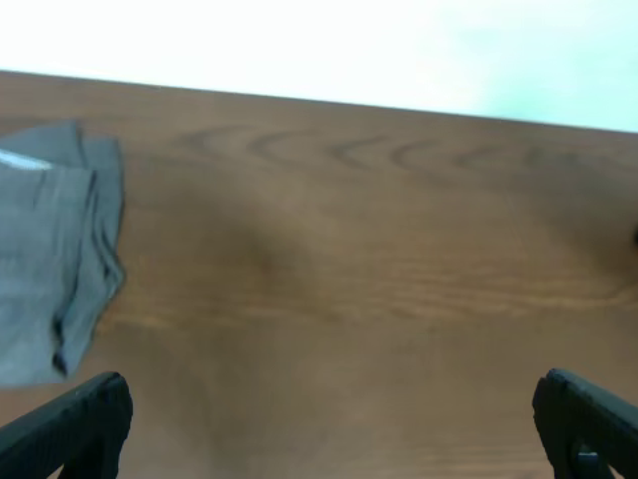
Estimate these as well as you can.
**Question:** Going 100 millimeters along the direction the fingers point: short of the grey cloth located at 16,274 still? Return a boolean.
**Answer:** true

**Question:** The grey cloth located at 16,274 is on the left or the right of the end effector?
**Answer:** left

